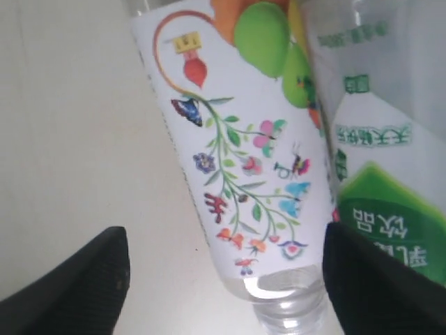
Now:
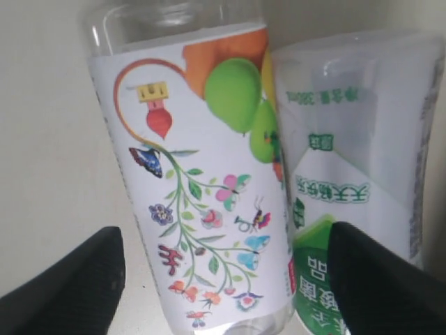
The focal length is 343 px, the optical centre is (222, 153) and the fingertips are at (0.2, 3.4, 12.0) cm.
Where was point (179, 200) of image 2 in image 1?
[219, 148]
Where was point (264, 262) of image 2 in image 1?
[306, 209]
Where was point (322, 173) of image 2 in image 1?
[361, 118]
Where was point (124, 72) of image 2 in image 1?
[160, 27]
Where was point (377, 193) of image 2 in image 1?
[420, 133]
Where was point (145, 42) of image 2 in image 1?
out of view
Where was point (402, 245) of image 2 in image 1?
out of view
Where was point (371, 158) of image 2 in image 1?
[410, 95]
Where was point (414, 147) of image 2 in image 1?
out of view
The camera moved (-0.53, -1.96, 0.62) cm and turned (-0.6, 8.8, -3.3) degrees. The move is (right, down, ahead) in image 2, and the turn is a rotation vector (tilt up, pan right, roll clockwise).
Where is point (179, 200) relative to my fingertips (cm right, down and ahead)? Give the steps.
In image 1: (219, 148)
Lens distortion: small
With the camera's turn undone = (219, 148) rotated by (0.6, -8.8, 3.3) degrees = (166, 143)
Shift in y = 143 - 200 = -57 px
Pixels from centre = 143 - 153 = -10 px
Depth = (focal length · move down - pixels from centre · move ahead) / shift = (343 · (-1.96) - (-10) · 0.62) / (-57) = (-672.28 - (-6.2)) / (-57) = -666.08 / (-57) = 11.7 cm
Right of the camera = (x - centre x) · depth / focal length = (179 - 222) · 11.7 / 343 = -1.5 cm
Down from the camera = (y - centre y) · depth / focal length = (200 - 153) · 11.7 / 343 = 1.6 cm
From the fingertips = (right, down, depth) - fingertips = (-1.5, 1.6, 11.7) - (0.2, 3.4, 12.0) = (-1.7, -1.8, -0.3) cm
If I closed now, would that point be between the fingertips? maybe
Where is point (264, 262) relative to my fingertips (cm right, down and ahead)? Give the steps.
In image 1: (306, 209)
Lens distortion: small
With the camera's turn undone = (306, 209) rotated by (0.6, -8.8, 3.3) degrees = (249, 207)
Shift in y = 207 - 262 = -55 px
Pixels from centre = 207 - 153 = 54 px
Depth = (focal length · move down - pixels from centre · move ahead) / shift = (343 · (-1.96) - 54 · 0.62) / (-55) = (-672.28 - 33.48) / (-55) = -705.76 / (-55) = 12.8 cm
Right of the camera = (x - centre x) · depth / focal length = (264 - 222) · 12.8 / 343 = 1.6 cm
Down from the camera = (y - centre y) · depth / focal length = (262 - 153) · 12.8 / 343 = 4.1 cm
From the fingertips = (right, down, depth) - fingertips = (1.6, 4.1, 12.8) - (0.2, 3.4, 12.0) = (1.4, 0.7, 0.8) cm
If I closed now, would that point be between the fingertips? yes
